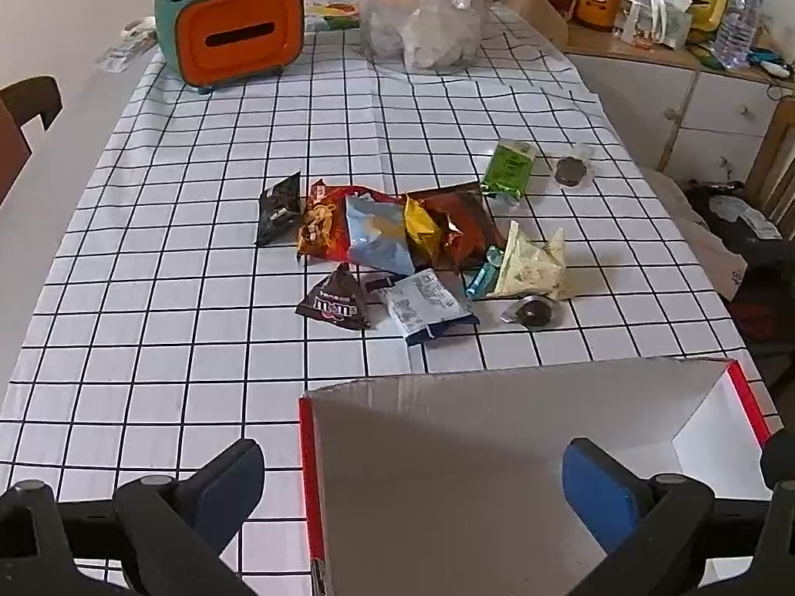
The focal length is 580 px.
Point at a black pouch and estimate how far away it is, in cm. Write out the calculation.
Position in the image: (277, 208)
Endpoints: (277, 243), (282, 180)
Size in pixels = √((282 − 277)² + (243 − 180)²) = 63 px
Real size ≈ 6.2 cm
Depth = focal length × real size / size in pixels = 580 × 6.2 / 63 = 57.1 cm
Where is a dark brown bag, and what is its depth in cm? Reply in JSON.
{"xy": [459, 217], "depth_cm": 52.0}
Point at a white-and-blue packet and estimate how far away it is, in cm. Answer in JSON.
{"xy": [430, 307], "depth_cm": 47.8}
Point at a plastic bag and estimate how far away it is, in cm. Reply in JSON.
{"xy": [420, 4], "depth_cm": 72.3}
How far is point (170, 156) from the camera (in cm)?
62.6
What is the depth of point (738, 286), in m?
0.974
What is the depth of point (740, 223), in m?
1.061
